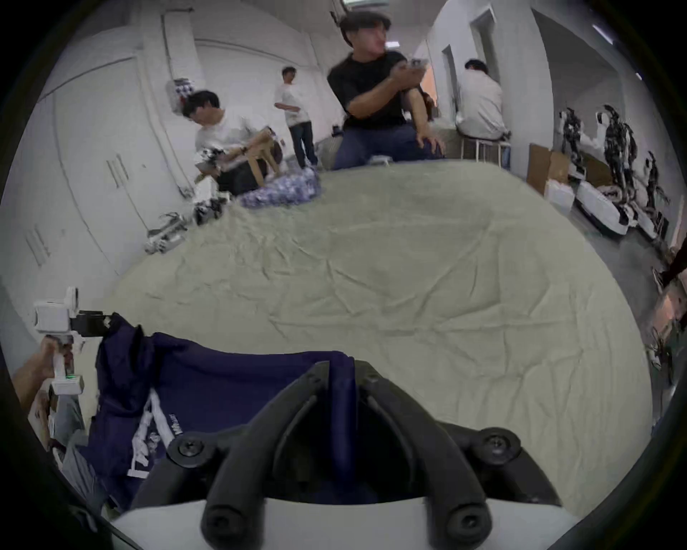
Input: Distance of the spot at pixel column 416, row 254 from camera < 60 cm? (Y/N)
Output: Y
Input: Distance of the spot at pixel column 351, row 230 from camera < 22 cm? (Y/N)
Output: N
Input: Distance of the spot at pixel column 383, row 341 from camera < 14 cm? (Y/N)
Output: N
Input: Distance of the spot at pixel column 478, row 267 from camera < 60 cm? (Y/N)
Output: Y
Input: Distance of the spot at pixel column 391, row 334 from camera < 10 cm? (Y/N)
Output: N
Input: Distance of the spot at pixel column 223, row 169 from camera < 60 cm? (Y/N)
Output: N
